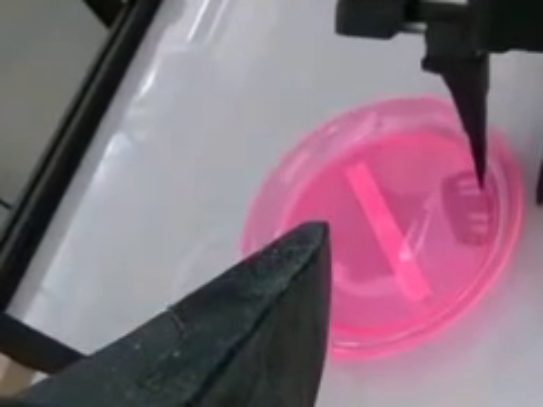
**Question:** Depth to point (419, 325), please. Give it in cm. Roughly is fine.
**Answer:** 34 centimetres from the camera.

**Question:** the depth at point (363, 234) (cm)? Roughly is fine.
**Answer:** That's 39 centimetres.

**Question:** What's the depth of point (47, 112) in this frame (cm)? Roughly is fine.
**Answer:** It's about 243 centimetres away.

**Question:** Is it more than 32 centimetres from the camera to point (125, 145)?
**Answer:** Yes.

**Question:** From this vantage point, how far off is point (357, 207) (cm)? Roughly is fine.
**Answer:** Its depth is about 40 centimetres.

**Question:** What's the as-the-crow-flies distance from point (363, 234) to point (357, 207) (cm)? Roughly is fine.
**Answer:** Estimated: 2 centimetres.

